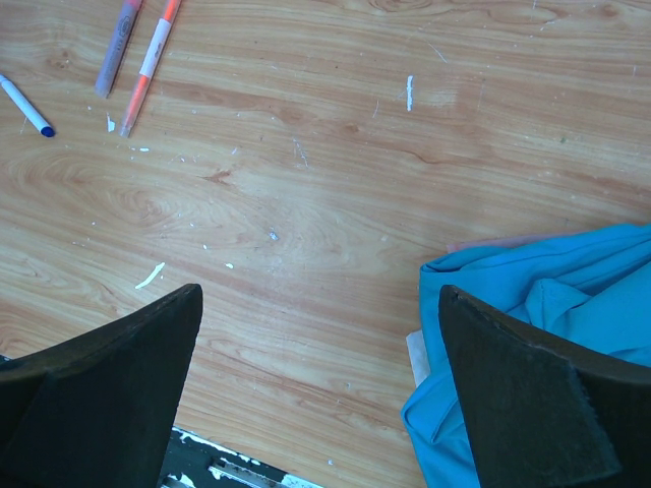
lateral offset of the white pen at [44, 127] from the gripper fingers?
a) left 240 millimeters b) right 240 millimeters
a

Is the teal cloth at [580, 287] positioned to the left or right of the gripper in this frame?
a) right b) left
a

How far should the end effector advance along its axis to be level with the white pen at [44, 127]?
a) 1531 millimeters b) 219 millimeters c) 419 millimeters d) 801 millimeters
b

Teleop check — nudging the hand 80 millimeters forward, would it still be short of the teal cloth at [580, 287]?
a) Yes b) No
b

